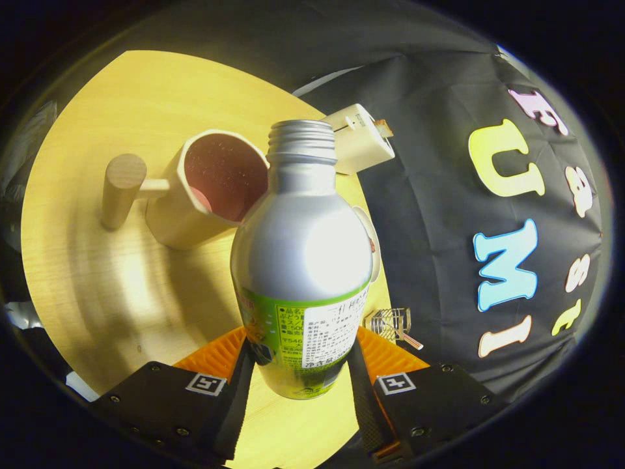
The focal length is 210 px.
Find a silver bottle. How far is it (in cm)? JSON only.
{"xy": [300, 259], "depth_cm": 7.2}
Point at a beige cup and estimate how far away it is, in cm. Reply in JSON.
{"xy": [205, 194], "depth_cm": 24.7}
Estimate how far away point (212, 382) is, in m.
0.07
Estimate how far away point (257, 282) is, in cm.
7.6
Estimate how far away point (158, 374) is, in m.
0.06
